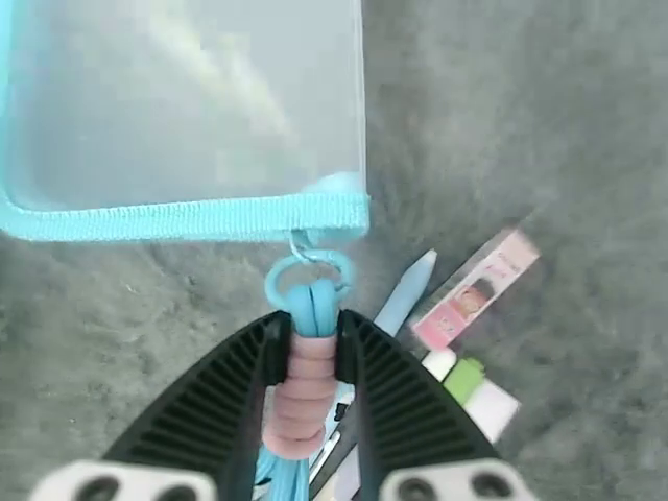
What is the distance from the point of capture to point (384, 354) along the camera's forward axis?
4.44 inches

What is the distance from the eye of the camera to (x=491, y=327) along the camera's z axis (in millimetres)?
212

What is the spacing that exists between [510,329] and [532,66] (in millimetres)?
117

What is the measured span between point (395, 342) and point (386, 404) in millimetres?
22

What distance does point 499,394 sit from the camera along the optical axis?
0.199m

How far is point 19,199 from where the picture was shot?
194 mm

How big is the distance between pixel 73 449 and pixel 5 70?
16.1 cm

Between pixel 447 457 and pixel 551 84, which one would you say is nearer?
pixel 447 457

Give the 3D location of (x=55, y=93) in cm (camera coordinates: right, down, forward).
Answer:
(-12.0, -6.6, 19.6)

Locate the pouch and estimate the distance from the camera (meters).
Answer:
[188,105], 0.199 meters

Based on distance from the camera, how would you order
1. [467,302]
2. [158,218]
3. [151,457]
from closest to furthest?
[151,457], [158,218], [467,302]

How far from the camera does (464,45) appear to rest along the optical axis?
20.6 centimetres

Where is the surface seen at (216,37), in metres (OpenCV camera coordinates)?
(-0.054, -0.090, 0.198)

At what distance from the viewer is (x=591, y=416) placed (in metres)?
0.216

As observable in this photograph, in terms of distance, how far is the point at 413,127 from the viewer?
0.206m

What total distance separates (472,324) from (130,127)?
0.170m

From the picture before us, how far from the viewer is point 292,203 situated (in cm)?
14.0

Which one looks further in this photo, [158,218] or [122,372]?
[122,372]
